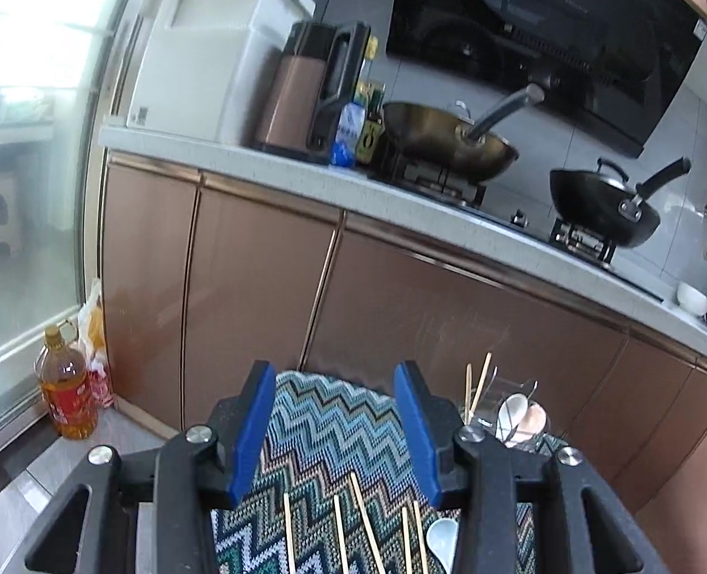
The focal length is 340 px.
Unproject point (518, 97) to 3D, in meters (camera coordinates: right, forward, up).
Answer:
(0.232, 0.383, 0.260)

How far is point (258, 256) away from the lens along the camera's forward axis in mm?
555

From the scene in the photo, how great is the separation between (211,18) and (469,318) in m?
0.694

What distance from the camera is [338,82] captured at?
46.7cm

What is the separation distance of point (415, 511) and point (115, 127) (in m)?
0.841

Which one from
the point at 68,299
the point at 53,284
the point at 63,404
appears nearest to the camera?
the point at 63,404

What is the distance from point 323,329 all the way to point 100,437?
2.504 feet

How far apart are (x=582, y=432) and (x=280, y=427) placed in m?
0.614

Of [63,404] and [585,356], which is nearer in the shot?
[585,356]

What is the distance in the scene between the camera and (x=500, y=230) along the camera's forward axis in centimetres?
46.7

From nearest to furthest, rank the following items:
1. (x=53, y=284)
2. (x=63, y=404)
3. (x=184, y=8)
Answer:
(x=184, y=8) < (x=63, y=404) < (x=53, y=284)

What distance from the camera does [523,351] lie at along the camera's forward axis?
527 mm

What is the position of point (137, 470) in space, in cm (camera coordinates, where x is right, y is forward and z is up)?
(-5.3, 6.4, -4.6)

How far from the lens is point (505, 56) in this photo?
734mm

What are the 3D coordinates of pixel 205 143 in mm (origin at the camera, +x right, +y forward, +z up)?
(-245, 497, 239)

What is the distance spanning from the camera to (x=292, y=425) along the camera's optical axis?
0.457 m

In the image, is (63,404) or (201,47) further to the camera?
(63,404)

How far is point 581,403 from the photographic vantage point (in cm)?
54.3

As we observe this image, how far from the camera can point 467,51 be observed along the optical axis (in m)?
0.764

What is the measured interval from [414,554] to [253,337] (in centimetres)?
45.6

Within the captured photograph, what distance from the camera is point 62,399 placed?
0.581 meters

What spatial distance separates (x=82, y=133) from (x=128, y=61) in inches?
8.91

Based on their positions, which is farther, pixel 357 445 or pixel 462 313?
pixel 462 313
